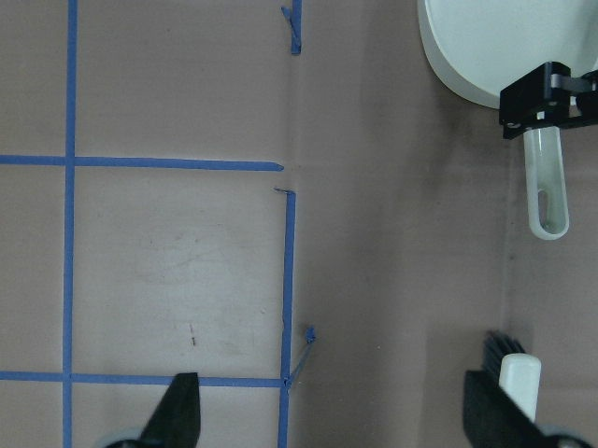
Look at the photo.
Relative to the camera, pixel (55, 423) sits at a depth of 18.8 inches.
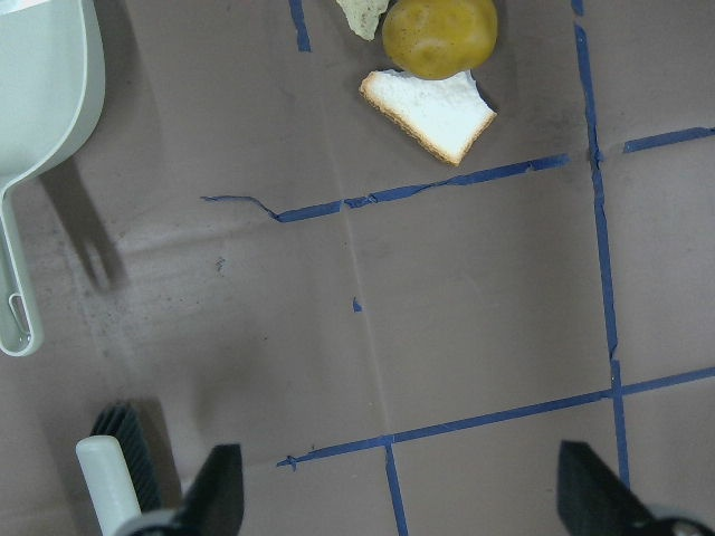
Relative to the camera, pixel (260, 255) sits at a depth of 18.9 inches.
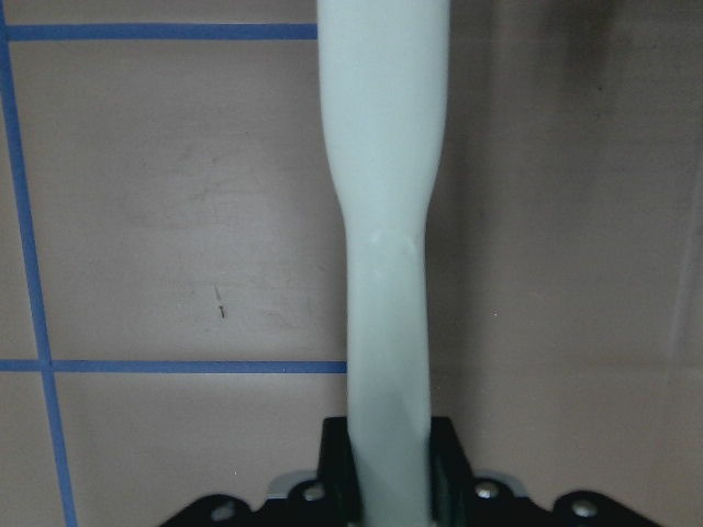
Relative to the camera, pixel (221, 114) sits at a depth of 13.7 inches.
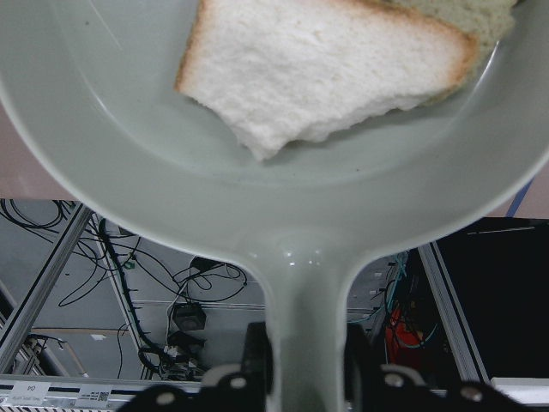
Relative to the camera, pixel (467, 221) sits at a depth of 5.4 inches.
